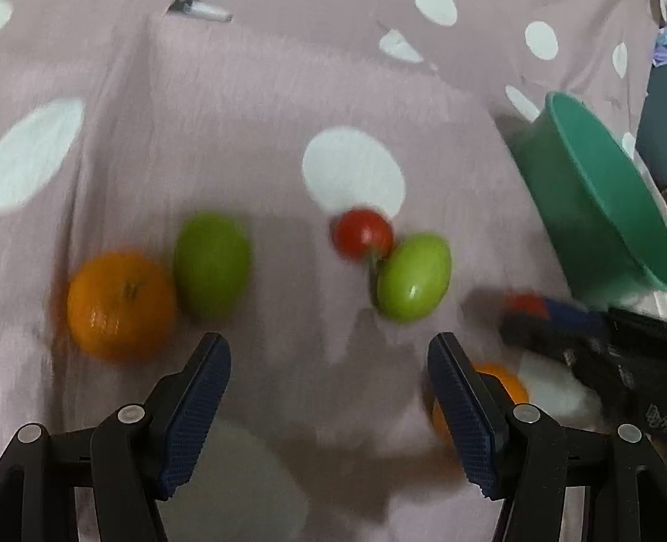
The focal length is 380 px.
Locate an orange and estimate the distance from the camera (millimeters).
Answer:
(121, 306), 113 millimeters

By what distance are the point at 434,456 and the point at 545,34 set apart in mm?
637

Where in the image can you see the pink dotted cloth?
[213,79]

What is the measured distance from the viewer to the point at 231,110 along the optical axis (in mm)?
209

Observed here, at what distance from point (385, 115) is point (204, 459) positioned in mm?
244

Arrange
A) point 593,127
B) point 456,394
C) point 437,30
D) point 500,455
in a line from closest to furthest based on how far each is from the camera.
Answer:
1. point 500,455
2. point 456,394
3. point 593,127
4. point 437,30

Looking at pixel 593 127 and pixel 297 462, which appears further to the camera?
pixel 593 127

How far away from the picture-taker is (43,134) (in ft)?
0.444

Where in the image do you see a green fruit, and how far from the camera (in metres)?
(212, 266), 0.142 metres

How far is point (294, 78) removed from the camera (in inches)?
9.06

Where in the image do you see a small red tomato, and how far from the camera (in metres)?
(362, 234), 0.191 metres

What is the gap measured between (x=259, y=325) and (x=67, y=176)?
0.356 ft

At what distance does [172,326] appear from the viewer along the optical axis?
13.1 centimetres

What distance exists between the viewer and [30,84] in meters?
0.150

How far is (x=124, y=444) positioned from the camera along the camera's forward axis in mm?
66

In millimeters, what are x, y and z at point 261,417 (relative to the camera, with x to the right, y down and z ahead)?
(-30, 62, 151)

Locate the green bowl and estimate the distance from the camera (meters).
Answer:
(612, 202), 0.338 meters

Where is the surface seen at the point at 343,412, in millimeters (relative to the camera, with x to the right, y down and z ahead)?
(4, 65, 165)

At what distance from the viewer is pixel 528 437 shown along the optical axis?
0.068m

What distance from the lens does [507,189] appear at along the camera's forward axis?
25.1cm

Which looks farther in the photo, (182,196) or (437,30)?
(437,30)
